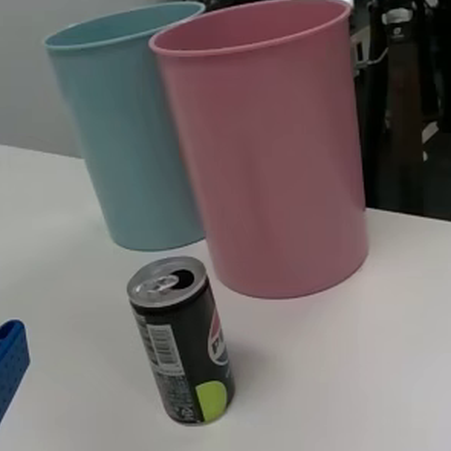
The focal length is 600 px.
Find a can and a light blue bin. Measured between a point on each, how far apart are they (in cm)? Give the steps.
Can: at (184, 341), depth ≈ 37.5 cm
Light blue bin: at (116, 120), depth ≈ 55.6 cm
Offset across the image ≈ 17.1 cm
Depth offset = 55.6 − 37.5 = 18.1 cm
Straight-line distance = √(offset across the image² + depth offset²) = √(17.1² + 18.1²) = 24.9 cm
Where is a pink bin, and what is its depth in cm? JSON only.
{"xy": [269, 141], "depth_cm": 44.7}
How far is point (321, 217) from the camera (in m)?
0.484
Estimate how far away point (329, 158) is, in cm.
47.0
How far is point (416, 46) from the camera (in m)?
0.888
